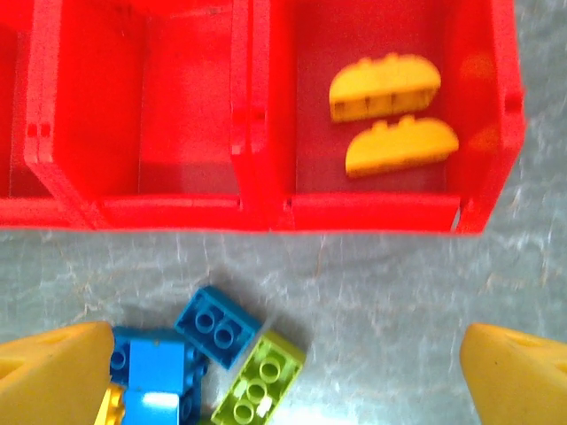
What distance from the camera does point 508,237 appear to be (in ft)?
0.706

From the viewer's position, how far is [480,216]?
181 mm

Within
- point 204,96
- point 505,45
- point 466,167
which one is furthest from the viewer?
point 204,96

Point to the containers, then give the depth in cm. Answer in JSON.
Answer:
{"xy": [169, 213], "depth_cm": 21.3}

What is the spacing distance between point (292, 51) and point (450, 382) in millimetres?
236

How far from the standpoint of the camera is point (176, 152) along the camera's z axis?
258 mm

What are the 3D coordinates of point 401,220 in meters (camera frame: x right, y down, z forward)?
(0.064, 0.006, 0.192)

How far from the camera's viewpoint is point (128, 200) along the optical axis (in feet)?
0.699

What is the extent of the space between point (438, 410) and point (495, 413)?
16.5cm

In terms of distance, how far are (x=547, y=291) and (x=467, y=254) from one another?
5.0 cm

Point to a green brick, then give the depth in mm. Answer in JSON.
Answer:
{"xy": [259, 382], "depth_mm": 215}

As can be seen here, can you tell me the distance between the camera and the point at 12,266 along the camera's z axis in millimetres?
284

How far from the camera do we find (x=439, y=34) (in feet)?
0.749

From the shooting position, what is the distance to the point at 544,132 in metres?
0.215

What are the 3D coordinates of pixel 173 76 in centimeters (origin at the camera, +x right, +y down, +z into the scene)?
(-8.7, -10.1, 26.3)

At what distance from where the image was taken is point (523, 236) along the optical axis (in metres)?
0.214

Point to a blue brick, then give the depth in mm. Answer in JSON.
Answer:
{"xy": [217, 327], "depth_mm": 225}

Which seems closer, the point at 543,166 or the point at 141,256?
the point at 543,166

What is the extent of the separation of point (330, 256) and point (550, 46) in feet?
0.636

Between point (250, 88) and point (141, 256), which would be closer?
point (250, 88)
